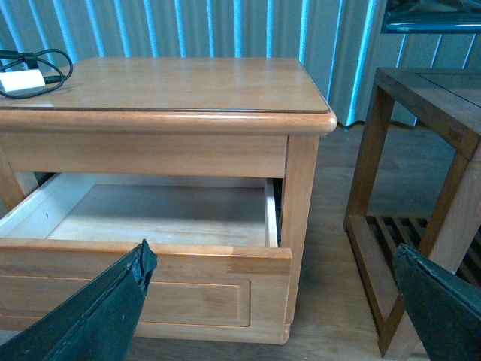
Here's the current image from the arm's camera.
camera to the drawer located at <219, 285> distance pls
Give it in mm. roughly 299 millimetres
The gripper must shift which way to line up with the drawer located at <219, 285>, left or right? left
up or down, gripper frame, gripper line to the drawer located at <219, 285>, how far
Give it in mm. 167 millimetres down
